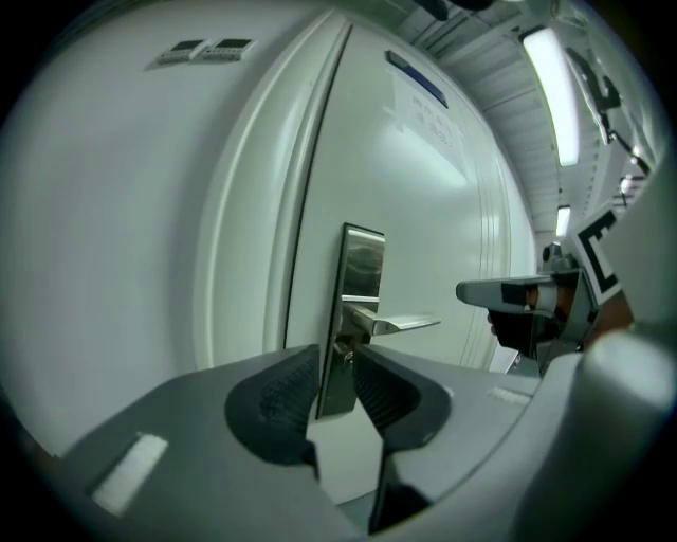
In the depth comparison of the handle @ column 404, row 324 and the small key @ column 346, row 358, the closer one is the handle.
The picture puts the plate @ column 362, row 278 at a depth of 219 millimeters.
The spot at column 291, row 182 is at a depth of 181 millimeters.
